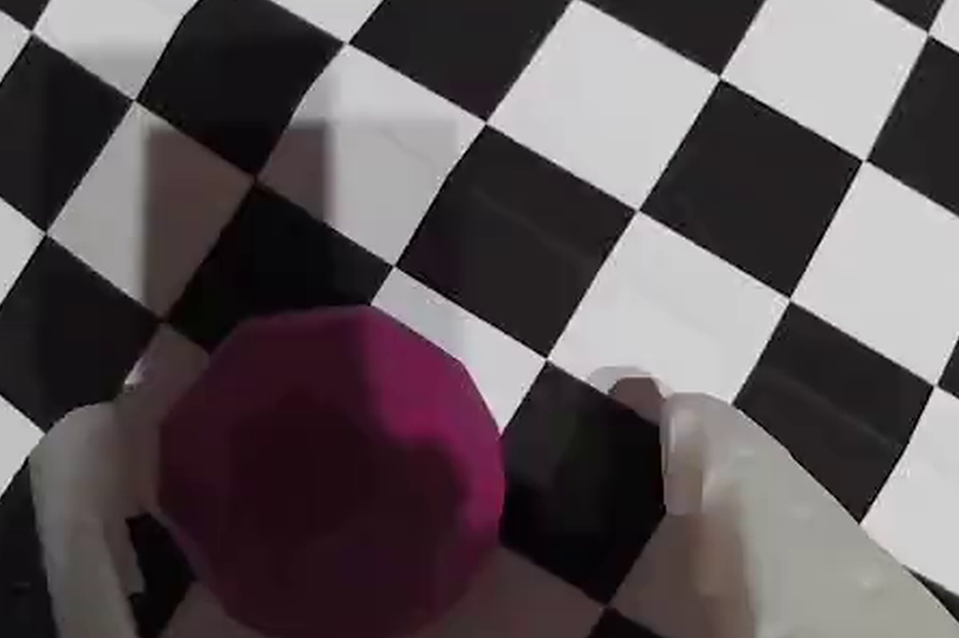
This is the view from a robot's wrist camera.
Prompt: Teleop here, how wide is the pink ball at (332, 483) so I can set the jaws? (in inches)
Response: 1.2 in.

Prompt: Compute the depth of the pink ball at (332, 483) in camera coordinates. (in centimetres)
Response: 9.8 cm.

